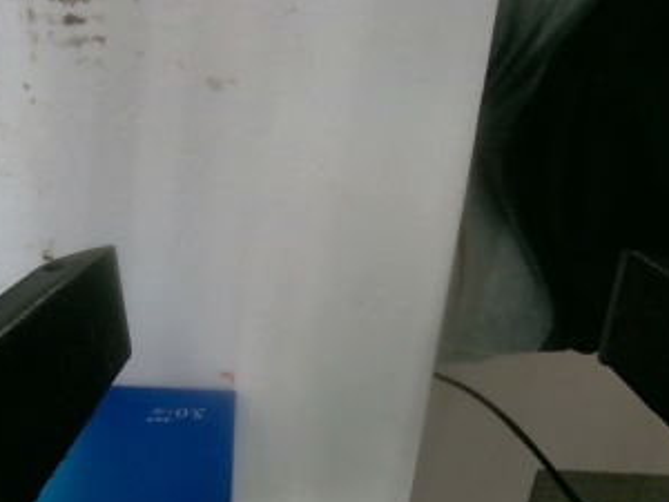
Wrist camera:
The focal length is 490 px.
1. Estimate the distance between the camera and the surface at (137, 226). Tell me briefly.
Around 290 millimeters.
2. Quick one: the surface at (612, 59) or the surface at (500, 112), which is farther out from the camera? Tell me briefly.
The more distant is the surface at (500, 112).
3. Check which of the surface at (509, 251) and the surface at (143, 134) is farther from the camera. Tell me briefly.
The surface at (509, 251) is the more distant one.
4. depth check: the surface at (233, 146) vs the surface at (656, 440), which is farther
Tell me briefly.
The surface at (656, 440) is farther.
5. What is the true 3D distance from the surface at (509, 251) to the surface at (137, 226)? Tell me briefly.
Straight line: 313 millimeters.
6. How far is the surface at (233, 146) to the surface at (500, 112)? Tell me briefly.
My estimate is 257 millimeters.
